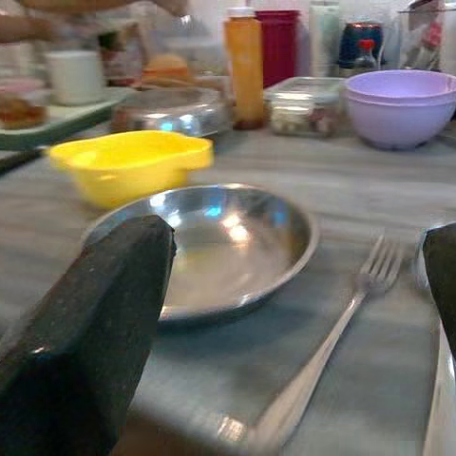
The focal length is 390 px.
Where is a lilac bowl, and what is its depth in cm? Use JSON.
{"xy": [403, 108], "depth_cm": 42.9}
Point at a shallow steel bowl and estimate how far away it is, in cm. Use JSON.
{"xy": [212, 241], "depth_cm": 29.0}
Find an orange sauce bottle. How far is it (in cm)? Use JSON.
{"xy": [244, 67], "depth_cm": 53.8}
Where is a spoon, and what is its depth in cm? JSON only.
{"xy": [439, 379], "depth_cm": 18.4}
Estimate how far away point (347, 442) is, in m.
0.16
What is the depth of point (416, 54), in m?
0.63
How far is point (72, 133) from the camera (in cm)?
58.2
